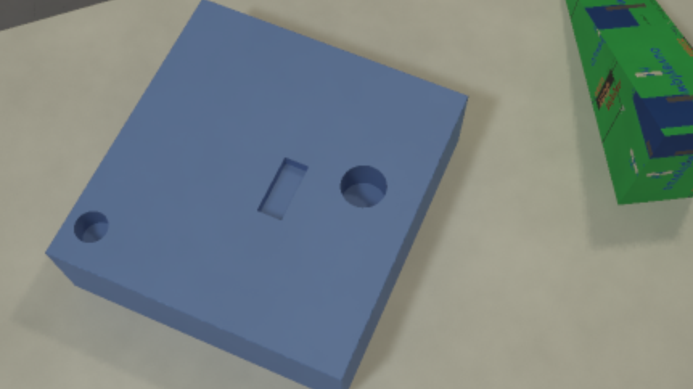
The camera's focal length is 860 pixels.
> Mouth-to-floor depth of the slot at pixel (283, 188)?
0.8 cm
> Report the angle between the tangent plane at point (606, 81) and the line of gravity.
0 deg
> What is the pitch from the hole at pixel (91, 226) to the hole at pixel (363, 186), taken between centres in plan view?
15.7 cm
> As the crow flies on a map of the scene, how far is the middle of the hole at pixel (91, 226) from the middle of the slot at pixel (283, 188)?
11.1 cm
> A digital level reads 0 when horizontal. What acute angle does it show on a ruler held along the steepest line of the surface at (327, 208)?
0 deg
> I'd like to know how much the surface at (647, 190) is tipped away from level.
90 deg
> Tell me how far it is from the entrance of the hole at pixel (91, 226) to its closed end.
1.7 cm
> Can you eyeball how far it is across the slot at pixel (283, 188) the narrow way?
1.6 cm
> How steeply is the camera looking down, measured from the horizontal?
65 deg
